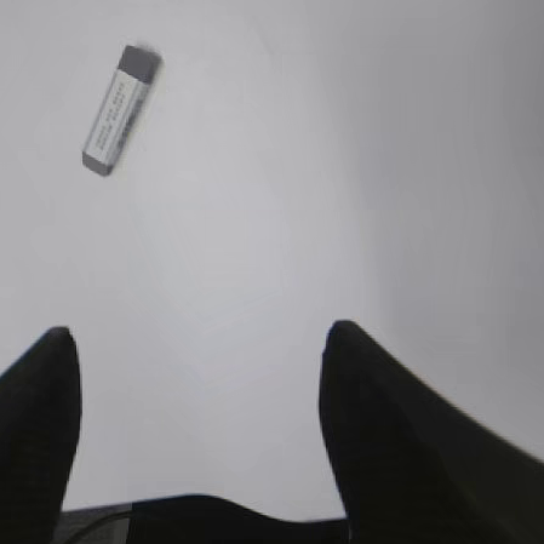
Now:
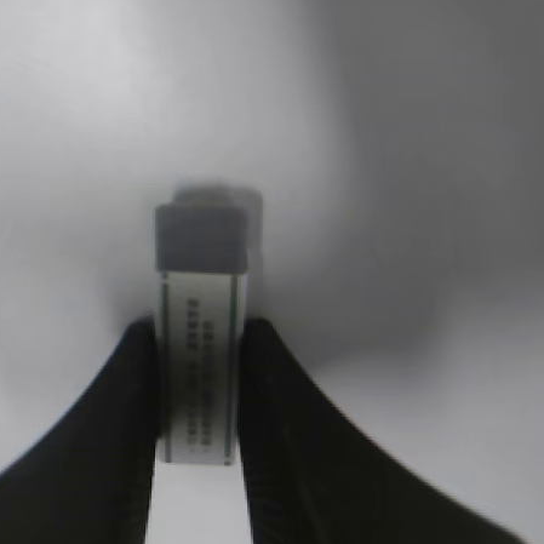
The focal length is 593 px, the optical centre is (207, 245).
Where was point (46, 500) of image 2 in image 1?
on the gripper
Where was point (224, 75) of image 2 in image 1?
[112, 5]
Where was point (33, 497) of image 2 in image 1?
on the gripper
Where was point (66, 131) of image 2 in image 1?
[65, 25]
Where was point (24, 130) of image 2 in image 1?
[52, 25]
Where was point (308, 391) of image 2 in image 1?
on the gripper
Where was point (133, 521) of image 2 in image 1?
on the gripper
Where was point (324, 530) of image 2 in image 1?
on the gripper
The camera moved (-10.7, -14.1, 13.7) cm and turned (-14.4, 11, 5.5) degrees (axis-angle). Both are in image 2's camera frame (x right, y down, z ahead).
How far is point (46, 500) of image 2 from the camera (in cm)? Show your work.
In image 1: it moves with the camera, so can't triangulate
Depth ≈ 6.5 cm
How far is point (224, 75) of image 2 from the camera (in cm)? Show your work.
In image 1: (112, 5)
Lens distortion: small
Without the rotation = (112, 5) rotated by (14.4, -11, -5.5) degrees = (-72, -196)
Disparity in x = -72 - 224 = -296 px
Pixels from centre = -72 - 207 = -279 px
Depth = (focal length * move right - pixels from centre * move ahead) / disparity = (593 * (-10.7) - (-279) * 13.7) / (-296) = (-6345.1 - (-3822.3)) / (-296) = -2522.8 / (-296) = 8.5 cm
